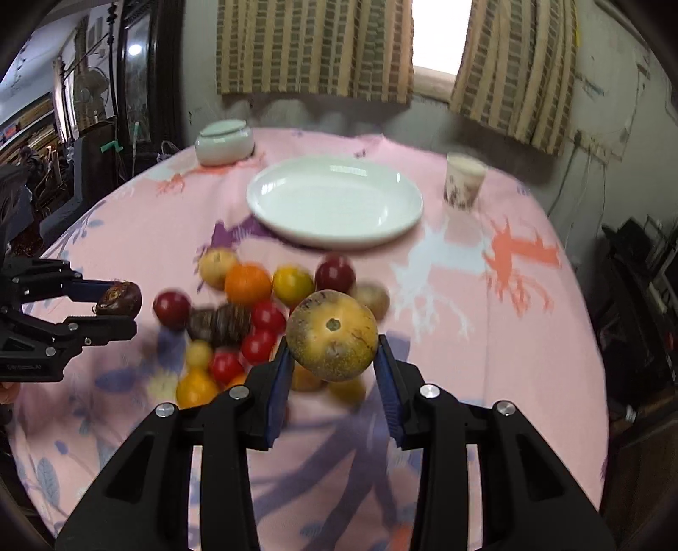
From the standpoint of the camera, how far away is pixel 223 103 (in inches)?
42.36

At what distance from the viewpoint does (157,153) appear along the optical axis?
109.6cm

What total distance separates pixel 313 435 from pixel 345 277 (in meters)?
0.144

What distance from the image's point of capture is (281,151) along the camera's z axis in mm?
519

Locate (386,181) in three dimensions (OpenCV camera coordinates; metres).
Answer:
(0.085, -0.161, 0.414)

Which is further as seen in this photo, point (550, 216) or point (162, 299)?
point (550, 216)

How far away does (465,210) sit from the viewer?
1.270ft

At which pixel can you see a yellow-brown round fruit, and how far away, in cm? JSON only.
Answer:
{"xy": [332, 335], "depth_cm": 10.1}

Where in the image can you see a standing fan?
(84, 93)

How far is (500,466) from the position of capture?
1.74 inches

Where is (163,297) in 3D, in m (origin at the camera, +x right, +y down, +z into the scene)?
(-0.158, 0.019, 0.202)

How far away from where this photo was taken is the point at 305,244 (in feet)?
0.974

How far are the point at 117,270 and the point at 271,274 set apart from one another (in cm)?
23.2

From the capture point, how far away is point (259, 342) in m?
0.194

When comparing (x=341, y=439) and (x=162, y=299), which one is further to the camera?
(x=162, y=299)

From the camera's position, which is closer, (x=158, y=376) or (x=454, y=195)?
(x=158, y=376)

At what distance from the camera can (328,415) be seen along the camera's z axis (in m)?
0.179

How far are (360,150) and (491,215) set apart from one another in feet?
1.073

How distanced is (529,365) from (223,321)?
284 mm
